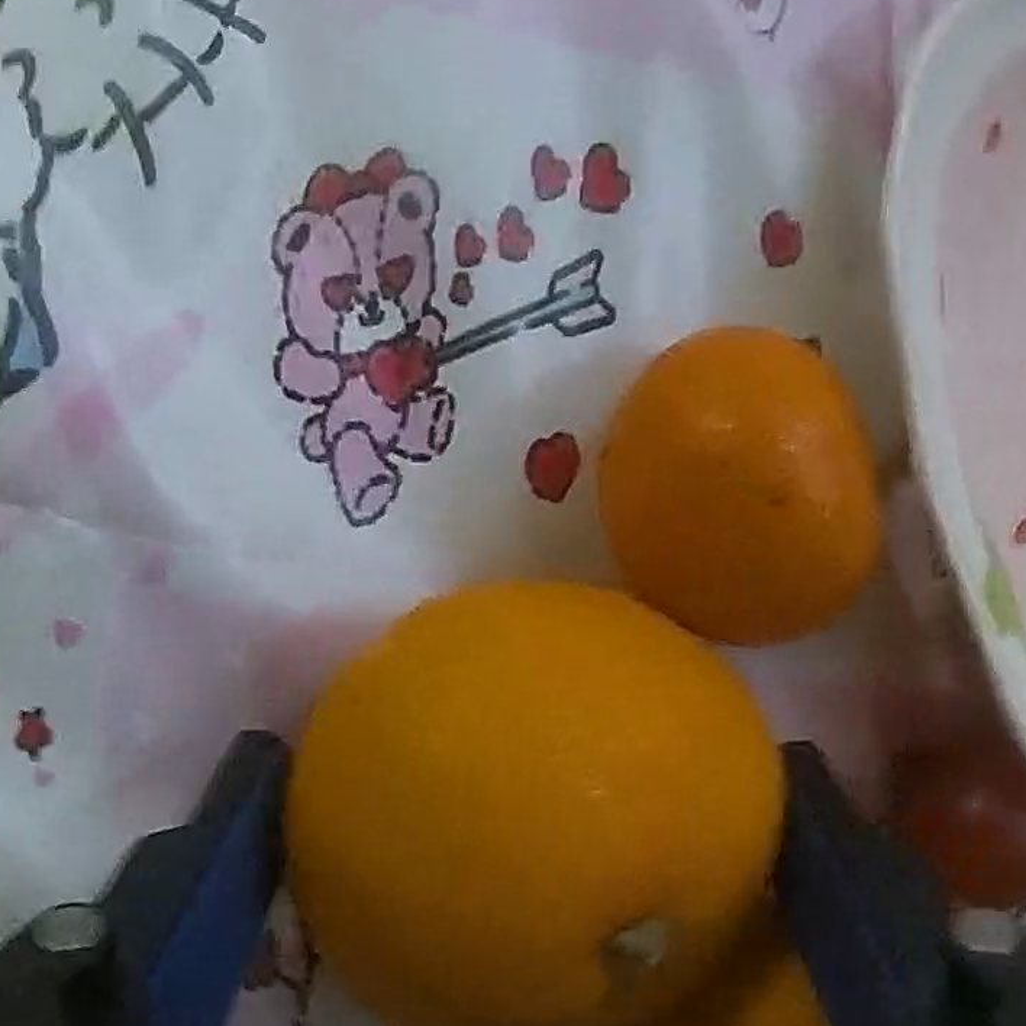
**Which side of the pink Hello Kitty cloth @ <176, 102> would you tap to send it away from the middle of the picture, right or left?**
right

**If this photo were printed and then turned round through a half circle, which side would the pink Hello Kitty cloth @ <176, 102> be on, right or left?**
right

